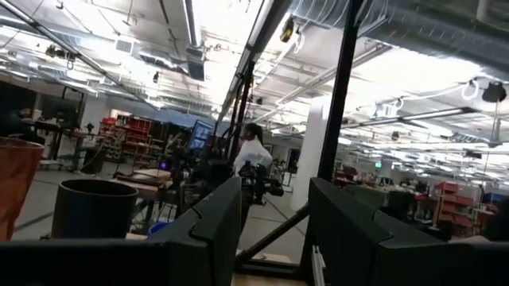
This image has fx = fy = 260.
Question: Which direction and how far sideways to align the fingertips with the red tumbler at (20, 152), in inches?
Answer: It comes to 10.1 in to the left.

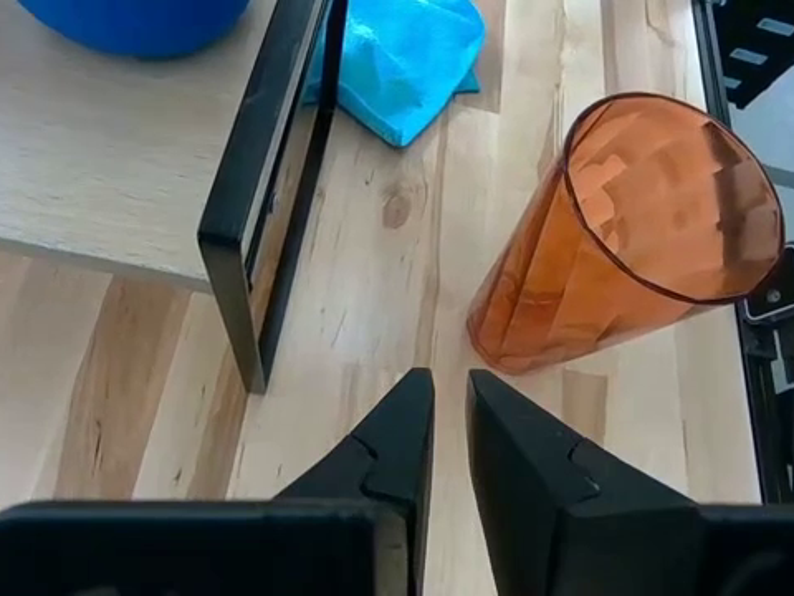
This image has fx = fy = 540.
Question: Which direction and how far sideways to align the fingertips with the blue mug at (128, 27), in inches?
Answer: It comes to 3.8 in to the left.

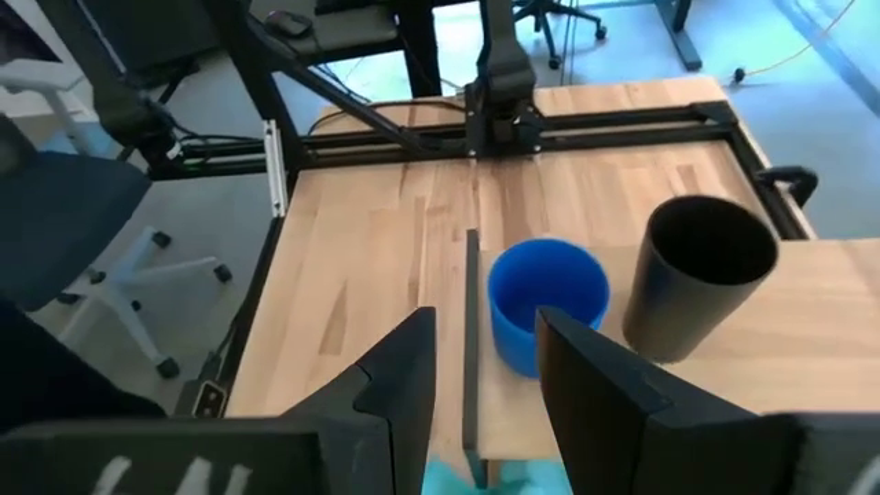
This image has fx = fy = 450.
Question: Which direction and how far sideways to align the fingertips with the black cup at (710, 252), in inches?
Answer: It comes to 7.0 in to the right.

